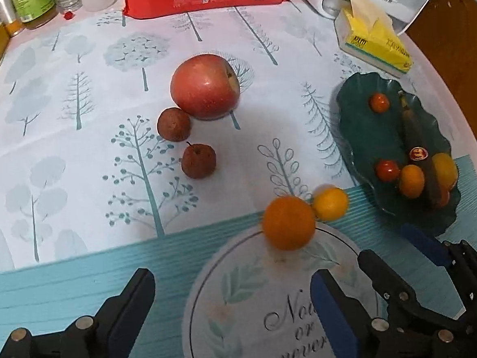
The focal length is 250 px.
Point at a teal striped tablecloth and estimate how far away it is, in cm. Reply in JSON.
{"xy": [68, 299], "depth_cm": 17.7}
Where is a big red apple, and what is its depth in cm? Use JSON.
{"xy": [205, 87], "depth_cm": 19.4}
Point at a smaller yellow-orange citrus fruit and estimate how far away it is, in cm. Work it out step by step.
Position in the image: (331, 203)
Endpoints: (326, 187), (334, 221)
Apparent size = sqrt((334 - 326)^2 + (221 - 187)^2) = 35 px
Actual size: about 3.2 cm
Depth = focal length * actual size / apparent size = 250 * 3.2 / 35 = 22.9 cm
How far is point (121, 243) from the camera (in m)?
0.20
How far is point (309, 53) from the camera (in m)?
0.31
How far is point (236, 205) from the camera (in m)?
0.23
